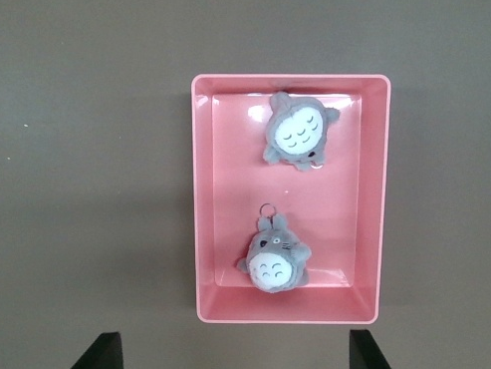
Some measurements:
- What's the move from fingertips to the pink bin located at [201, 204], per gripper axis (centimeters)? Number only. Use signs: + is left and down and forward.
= +6.6, -0.8, +35.8
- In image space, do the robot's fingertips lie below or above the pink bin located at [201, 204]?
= below
